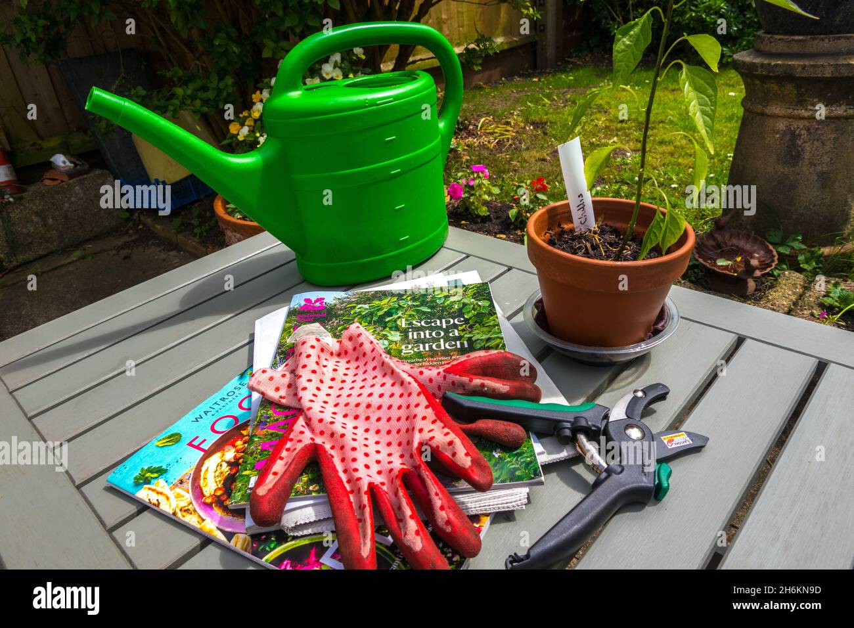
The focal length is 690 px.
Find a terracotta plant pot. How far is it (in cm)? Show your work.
Location: (601, 282)
Edges: (528, 256), (666, 292)
Size in the image = sqrt((666 - 528)**2 + (292 - 256)**2) = 143 px
Real size ~ 12.4 cm
Distance from the camera = focal length * real size / size in the image = 690 * 12.4 / 143 = 59.8 cm
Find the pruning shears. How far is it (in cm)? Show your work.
Location: (613, 463)
Edges: (441, 404), (700, 448)
Size in the image = sqrt((700 - 441)**2 + (448 - 404)**2) = 263 px
Real size ~ 19.9 cm
Distance from the camera = focal length * real size / size in the image = 690 * 19.9 / 263 = 52.2 cm
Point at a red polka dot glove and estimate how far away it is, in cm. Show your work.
Location: (372, 448)
Edges: (292, 358), (471, 556)
Size in the image = sqrt((471 - 292)**2 + (556 - 358)**2) = 267 px
Real size ~ 20.3 cm
Distance from the camera = focal length * real size / size in the image = 690 * 20.3 / 267 = 52.5 cm
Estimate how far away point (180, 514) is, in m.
0.518
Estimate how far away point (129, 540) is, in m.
0.511
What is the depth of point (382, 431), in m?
0.547
